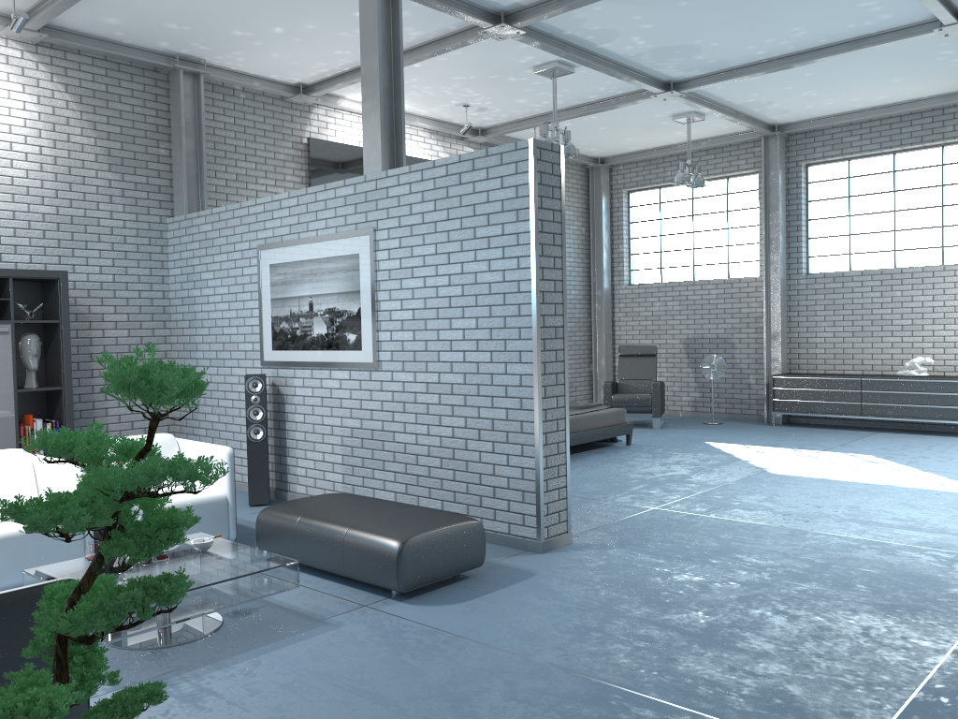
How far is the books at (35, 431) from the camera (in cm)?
669.3
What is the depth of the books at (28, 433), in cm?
665.3
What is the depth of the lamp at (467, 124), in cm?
979.7
